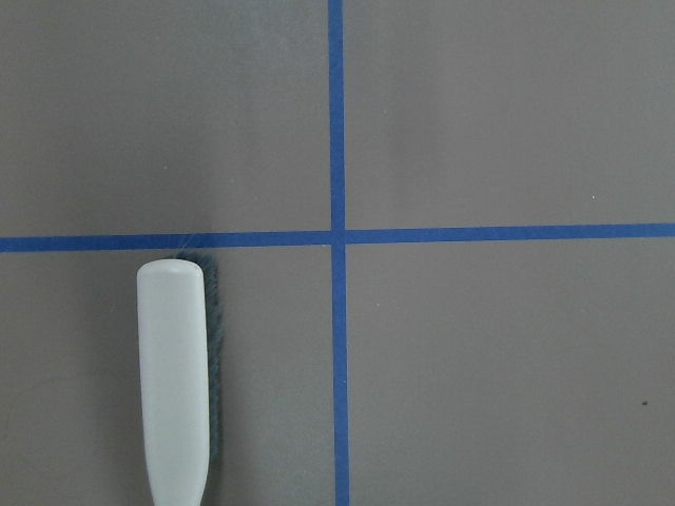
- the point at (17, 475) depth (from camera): 33.3 centimetres
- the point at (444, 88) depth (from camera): 33.8 centimetres
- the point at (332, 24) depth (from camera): 33.0 centimetres
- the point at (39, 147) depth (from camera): 32.1 centimetres
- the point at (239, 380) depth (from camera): 34.1 centimetres
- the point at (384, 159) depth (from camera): 33.8 centimetres
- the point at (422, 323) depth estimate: 34.8 centimetres
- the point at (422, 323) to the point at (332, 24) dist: 21.5 centimetres
